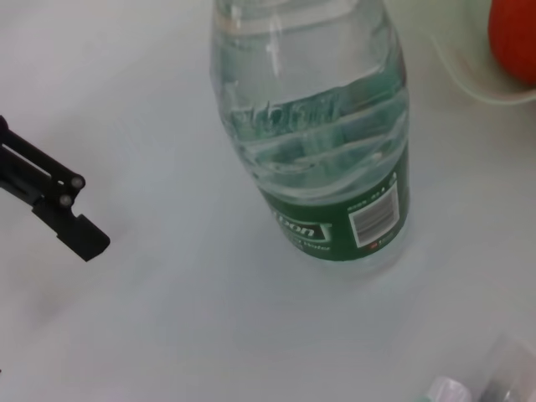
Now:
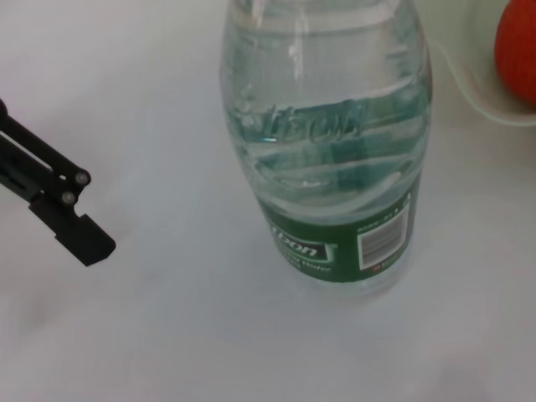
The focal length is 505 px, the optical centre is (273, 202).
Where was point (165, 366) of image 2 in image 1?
[185, 346]
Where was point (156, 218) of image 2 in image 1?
[170, 211]
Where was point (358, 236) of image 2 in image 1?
[350, 215]
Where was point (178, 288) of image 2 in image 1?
[194, 275]
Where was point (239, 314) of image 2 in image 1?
[251, 296]
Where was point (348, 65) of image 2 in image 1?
[321, 59]
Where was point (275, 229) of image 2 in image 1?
[275, 213]
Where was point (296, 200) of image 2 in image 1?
[287, 184]
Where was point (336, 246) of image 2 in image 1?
[330, 225]
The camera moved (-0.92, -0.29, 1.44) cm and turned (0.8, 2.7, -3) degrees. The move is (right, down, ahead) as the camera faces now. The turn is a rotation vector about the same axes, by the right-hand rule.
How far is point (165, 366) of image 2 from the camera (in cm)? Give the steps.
Match in image 1: (185, 346)
Lens distortion: small
With the camera's turn undone = (185, 346) rotated by (-0.8, -2.7, 3) degrees = (152, 350)
Disparity in y = 350 - 366 = -16 px
Pixels from centre = 350 - 202 = 148 px
Depth = (focal length * move down - pixels from centre * move ahead) / disparity = (505 * (-0.29) - 148 * 1.44) / (-16) = (-146.45 - 213.12) / (-16) = -359.57 / (-16) = 22.5 cm
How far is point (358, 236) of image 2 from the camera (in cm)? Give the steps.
Match in image 1: (350, 215)
Lens distortion: small
With the camera's turn undone = (350, 215) rotated by (-0.8, -2.7, 3) degrees = (325, 225)
Disparity in x = 325 - 358 = -33 px
Pixels from centre = 325 - 273 = 52 px
Depth = (focal length * move right - pixels from centre * move ahead) / disparity = (505 * (-0.92) - 52 * 1.44) / (-33) = (-464.6 - 74.88) / (-33) = -539.48 / (-33) = 16.3 cm
